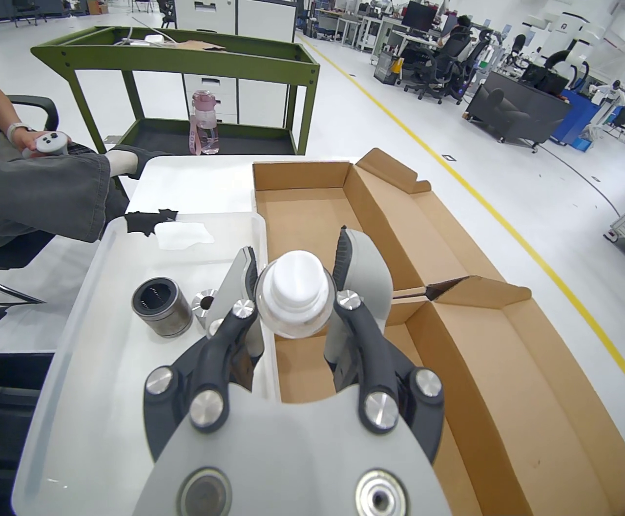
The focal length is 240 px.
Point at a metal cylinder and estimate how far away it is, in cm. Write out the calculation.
Pixel: (148, 298)
Edges: (142, 284), (186, 329)
Size in pixels = √((186 − 142)² + (329 − 284)²) = 63 px
True size ≈ 8.0 cm
Distance = focal length × true size ÷ size in pixels = 240 × 8.0 ÷ 63 = 30.5 cm
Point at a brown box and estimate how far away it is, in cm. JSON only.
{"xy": [530, 440], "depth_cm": 22.5}
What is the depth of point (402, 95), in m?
3.435
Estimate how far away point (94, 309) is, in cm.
25.3
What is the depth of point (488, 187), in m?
1.930
